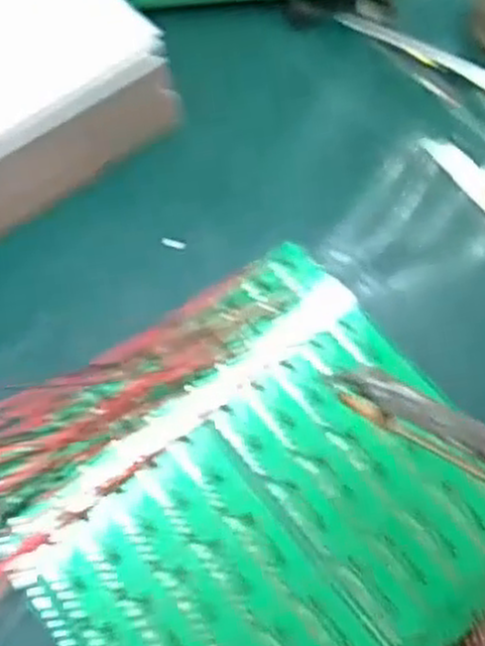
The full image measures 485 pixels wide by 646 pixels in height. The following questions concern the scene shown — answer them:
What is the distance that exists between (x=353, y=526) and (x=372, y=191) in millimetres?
212

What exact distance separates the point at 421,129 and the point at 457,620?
0.294 m

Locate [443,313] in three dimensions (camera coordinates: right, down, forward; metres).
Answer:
(0.118, -0.007, 0.470)

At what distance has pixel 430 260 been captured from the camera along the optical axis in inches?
18.78

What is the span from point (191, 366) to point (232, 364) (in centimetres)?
2.1

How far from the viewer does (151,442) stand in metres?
0.400

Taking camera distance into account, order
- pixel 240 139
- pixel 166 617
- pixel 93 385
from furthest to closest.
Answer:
pixel 240 139 > pixel 93 385 > pixel 166 617

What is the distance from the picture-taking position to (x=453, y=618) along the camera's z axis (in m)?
0.377

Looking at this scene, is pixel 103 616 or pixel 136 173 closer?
pixel 103 616

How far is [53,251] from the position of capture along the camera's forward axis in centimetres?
47.0

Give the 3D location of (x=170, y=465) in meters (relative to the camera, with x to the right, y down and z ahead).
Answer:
(-0.036, 0.070, 0.396)

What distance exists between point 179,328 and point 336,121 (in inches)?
7.26

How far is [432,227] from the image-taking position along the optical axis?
48.3 cm

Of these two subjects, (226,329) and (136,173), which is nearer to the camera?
(226,329)

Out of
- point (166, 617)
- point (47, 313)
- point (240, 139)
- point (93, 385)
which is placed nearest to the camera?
point (166, 617)

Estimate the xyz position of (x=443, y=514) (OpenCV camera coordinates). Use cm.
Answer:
(9.6, 9.1, 39.1)

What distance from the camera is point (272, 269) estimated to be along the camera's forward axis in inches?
17.61

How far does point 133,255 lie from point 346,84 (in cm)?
18.6

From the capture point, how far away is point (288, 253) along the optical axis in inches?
17.86

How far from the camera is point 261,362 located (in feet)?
1.370

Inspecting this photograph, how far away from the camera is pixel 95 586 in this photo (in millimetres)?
374

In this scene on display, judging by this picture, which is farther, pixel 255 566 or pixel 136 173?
pixel 136 173

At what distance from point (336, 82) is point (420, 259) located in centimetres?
13.7
